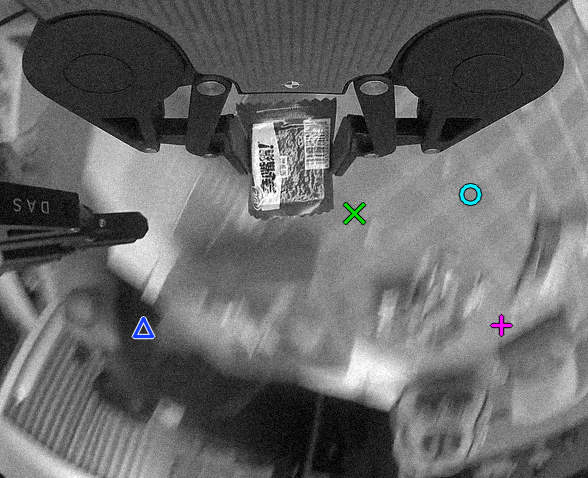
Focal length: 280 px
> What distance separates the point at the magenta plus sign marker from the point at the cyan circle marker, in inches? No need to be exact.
11 in
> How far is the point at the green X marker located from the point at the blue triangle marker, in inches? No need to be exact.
23 in
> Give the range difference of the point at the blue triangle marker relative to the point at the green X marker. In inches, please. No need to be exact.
12 in
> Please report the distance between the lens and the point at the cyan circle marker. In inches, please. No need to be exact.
9 in
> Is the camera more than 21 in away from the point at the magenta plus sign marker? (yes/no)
no
